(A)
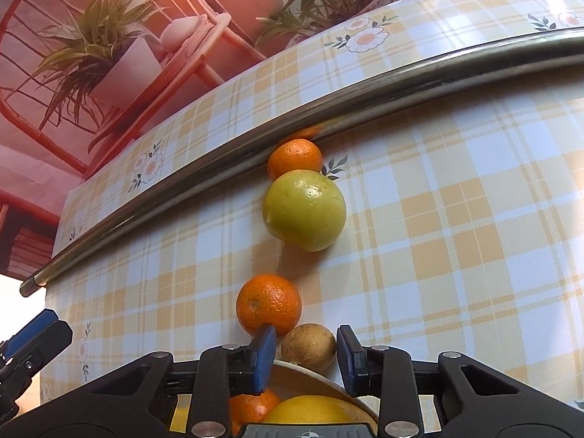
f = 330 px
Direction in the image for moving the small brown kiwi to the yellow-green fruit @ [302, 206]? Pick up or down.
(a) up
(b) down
(a)
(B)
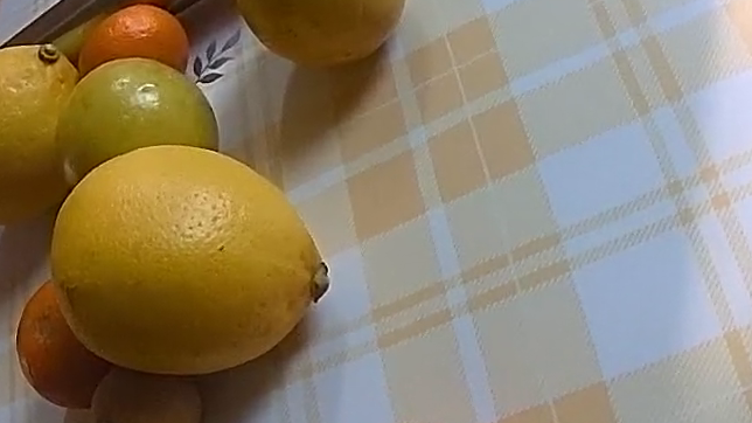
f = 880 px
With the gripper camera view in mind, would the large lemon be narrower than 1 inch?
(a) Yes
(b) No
(b)
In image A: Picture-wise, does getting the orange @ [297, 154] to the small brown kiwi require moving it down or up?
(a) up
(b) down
(b)
